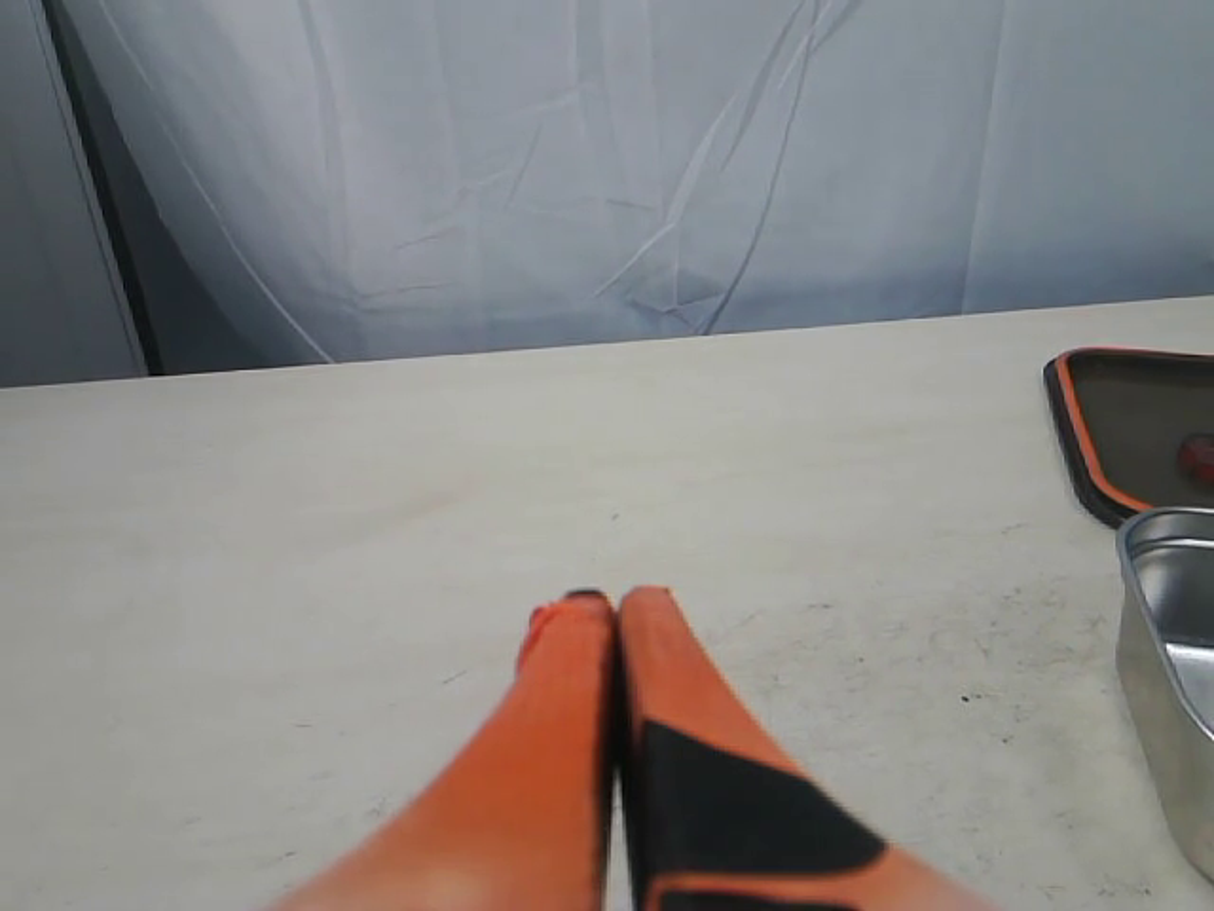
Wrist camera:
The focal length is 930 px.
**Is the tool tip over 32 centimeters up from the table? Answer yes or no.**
No

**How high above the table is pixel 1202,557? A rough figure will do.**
4 centimeters

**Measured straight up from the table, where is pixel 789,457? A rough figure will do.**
0 centimeters

